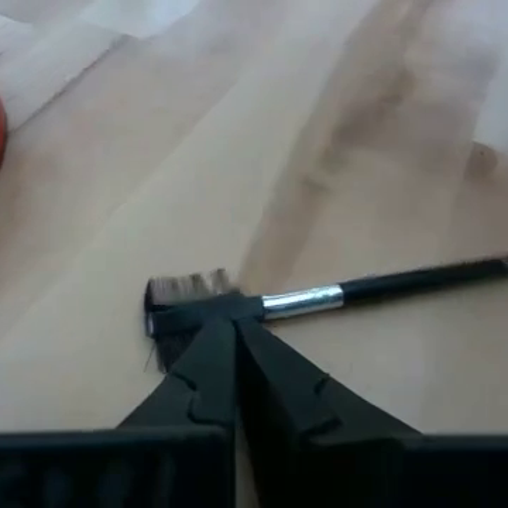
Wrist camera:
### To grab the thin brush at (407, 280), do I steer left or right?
right

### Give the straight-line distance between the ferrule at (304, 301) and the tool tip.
20 mm

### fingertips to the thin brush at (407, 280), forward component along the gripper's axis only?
15 mm

